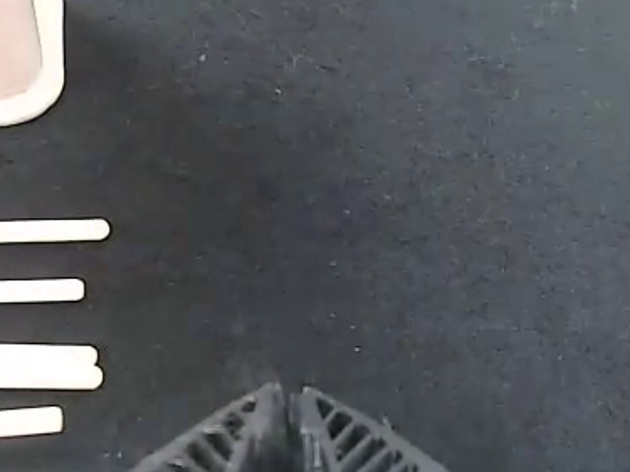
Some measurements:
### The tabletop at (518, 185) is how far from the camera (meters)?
0.230 m.

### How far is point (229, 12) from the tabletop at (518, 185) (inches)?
4.4 in.

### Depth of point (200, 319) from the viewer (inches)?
8.2 in.

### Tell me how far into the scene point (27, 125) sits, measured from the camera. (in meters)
0.235 m.

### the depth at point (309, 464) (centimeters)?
12.0 cm.

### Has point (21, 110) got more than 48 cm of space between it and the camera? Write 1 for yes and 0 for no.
0

